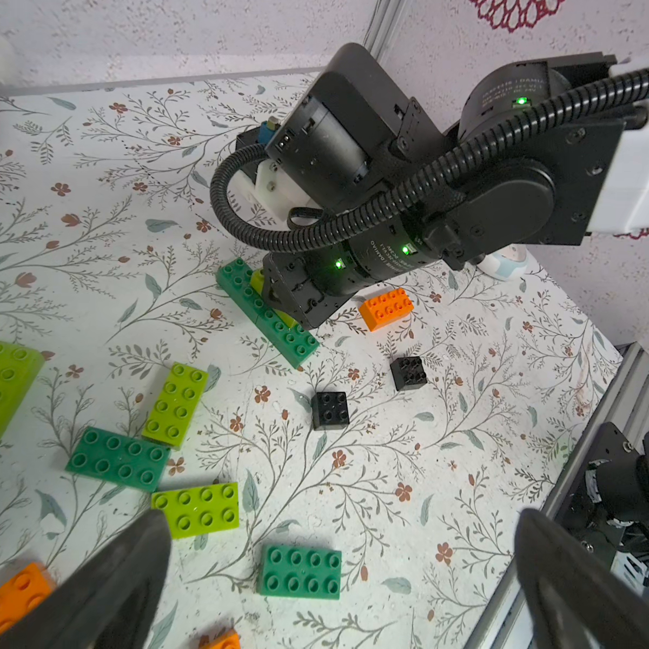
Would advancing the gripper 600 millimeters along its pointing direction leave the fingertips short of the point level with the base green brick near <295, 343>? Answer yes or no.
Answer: no
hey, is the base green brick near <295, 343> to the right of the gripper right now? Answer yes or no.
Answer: no
